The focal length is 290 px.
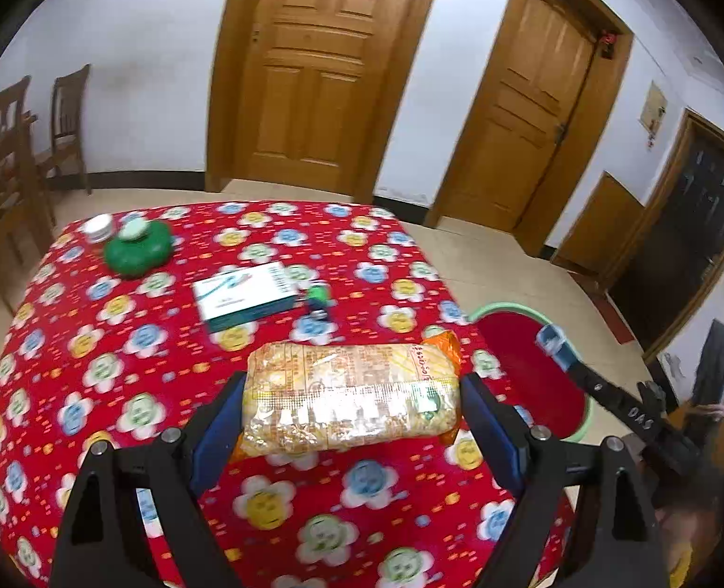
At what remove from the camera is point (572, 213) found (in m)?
1.637

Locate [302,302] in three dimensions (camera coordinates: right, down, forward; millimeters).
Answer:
(-58, 8, 282)

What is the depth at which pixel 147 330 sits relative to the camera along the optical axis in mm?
208

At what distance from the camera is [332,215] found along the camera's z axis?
42.0 centimetres

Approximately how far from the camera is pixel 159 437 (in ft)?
0.201

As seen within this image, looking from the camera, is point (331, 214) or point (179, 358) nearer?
point (179, 358)

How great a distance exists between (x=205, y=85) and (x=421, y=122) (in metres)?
1.141

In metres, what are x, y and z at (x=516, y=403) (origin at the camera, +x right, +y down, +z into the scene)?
(0.156, 0.110, 0.247)

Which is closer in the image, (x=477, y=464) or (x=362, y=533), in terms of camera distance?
(x=362, y=533)

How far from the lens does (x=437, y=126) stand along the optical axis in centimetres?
128.1

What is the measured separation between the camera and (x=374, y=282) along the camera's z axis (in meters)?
0.329

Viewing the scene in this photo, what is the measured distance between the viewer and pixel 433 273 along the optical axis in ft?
1.220

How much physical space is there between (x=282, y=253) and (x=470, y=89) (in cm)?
143.4

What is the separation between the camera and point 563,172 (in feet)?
5.023

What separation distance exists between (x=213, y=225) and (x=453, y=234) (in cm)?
165.4

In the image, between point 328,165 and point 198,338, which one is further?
point 328,165

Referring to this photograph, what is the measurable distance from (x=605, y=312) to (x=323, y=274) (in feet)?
7.957
